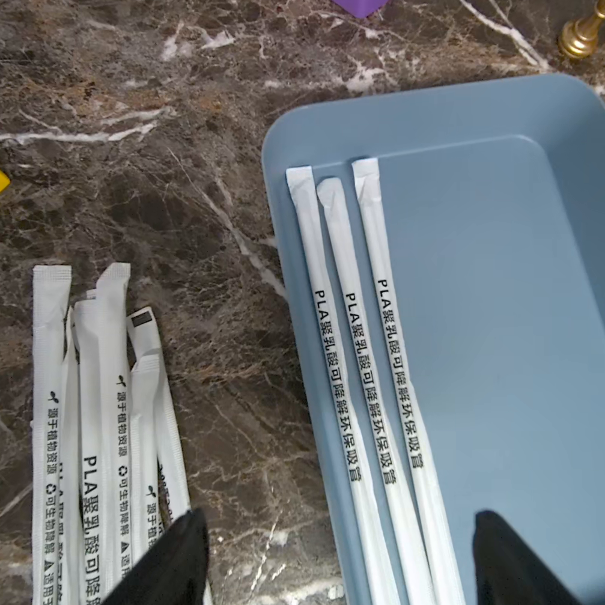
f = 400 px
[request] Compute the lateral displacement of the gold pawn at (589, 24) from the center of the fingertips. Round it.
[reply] 6 inches right
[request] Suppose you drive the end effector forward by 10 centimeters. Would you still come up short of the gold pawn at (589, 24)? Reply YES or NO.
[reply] YES
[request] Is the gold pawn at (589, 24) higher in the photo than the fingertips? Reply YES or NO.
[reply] YES
